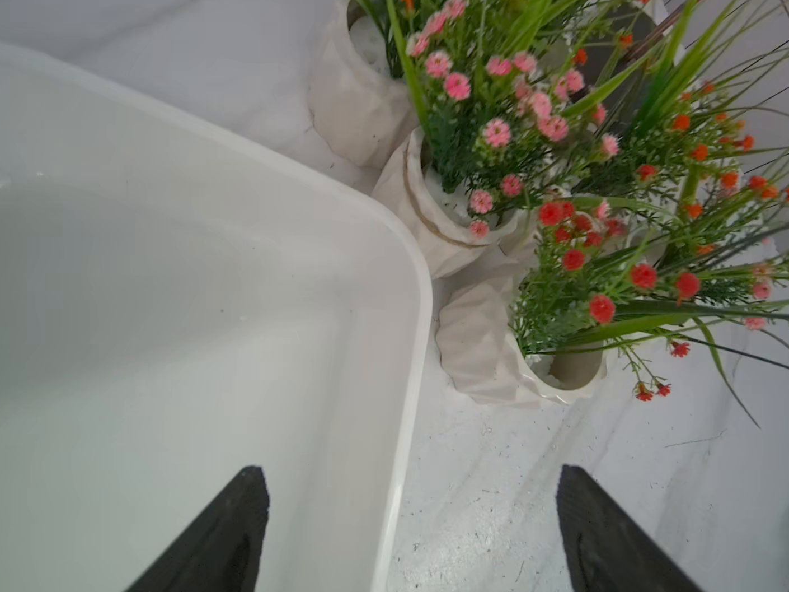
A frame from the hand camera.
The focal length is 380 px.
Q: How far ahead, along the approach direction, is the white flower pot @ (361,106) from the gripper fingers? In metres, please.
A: About 0.185 m.
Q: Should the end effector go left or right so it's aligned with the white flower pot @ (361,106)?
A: Left.
